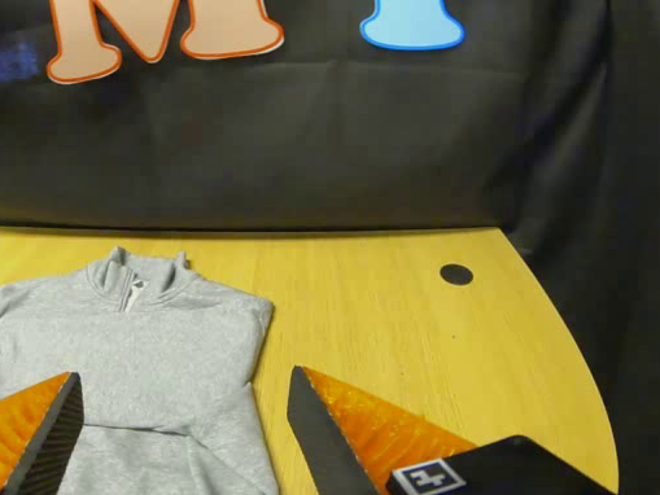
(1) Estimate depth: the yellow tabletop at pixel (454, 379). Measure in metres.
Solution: About 0.463 metres.
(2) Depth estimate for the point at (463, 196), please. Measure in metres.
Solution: Estimated at 0.739 metres.
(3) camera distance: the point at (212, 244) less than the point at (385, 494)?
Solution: No
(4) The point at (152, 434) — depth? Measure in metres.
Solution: Somewhere near 0.357 metres.
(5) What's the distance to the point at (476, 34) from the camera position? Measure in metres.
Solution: The camera is 0.592 metres from the point at (476, 34).
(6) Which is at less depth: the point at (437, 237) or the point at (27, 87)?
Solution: That's the point at (27, 87).
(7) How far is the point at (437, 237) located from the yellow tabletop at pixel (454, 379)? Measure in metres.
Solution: My estimate is 0.327 metres.
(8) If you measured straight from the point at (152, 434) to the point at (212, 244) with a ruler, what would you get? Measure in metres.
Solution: I'd say 0.387 metres.
